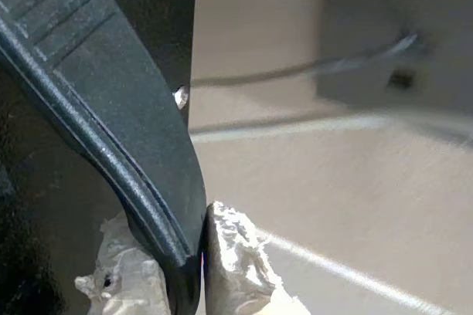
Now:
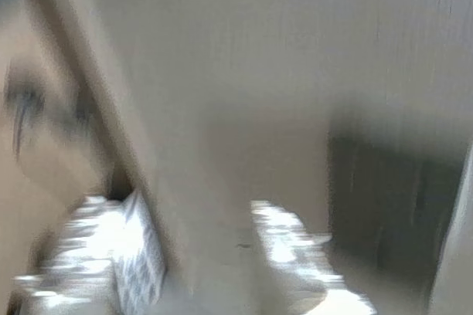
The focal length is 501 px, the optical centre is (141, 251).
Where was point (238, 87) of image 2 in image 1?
out of view
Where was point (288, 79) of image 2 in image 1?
out of view
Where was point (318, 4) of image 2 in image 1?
out of view
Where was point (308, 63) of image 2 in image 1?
out of view
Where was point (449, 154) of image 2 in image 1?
out of view
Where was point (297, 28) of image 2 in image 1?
out of view
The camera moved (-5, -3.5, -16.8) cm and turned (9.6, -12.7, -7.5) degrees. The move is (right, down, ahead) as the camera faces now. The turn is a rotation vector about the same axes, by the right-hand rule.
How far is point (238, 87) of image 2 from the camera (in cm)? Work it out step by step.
Same point in image 1: out of view, so can't triangulate
Depth: about 40.5 cm
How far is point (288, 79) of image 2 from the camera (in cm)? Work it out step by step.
Same point in image 1: out of view, so can't triangulate
Depth: about 36.7 cm
